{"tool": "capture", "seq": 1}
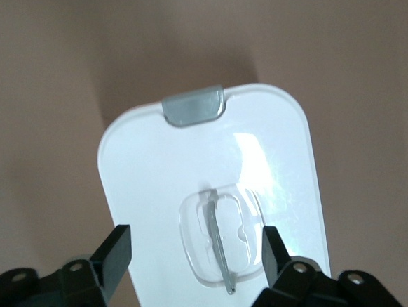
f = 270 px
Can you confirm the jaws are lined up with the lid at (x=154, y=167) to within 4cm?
no
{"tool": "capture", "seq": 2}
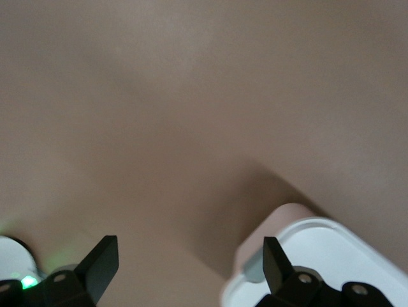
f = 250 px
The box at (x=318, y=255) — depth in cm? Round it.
~36cm
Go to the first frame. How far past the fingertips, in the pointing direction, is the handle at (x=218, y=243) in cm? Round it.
~15cm
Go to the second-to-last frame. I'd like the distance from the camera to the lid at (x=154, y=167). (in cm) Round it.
~30cm
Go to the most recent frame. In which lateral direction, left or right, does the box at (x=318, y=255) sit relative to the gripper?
right
